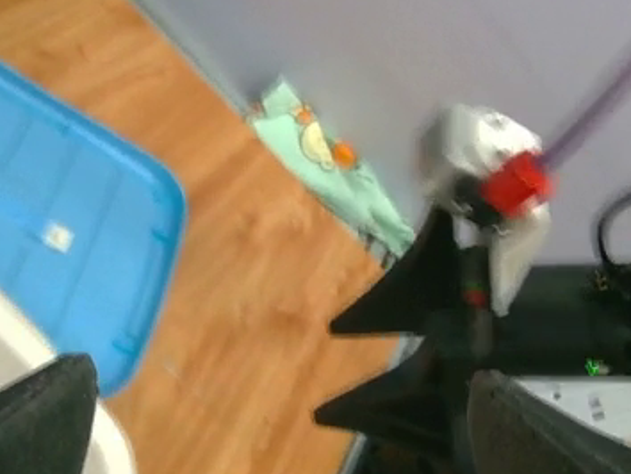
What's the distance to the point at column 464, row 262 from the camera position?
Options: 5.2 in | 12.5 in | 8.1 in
12.5 in
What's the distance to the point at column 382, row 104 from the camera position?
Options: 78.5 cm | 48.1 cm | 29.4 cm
78.5 cm
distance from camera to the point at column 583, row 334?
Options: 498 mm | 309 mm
309 mm
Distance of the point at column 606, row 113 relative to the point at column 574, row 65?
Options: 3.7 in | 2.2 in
2.2 in
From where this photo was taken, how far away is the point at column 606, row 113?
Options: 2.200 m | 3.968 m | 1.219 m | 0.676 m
0.676 m
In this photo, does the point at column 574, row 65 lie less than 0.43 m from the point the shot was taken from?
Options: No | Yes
No
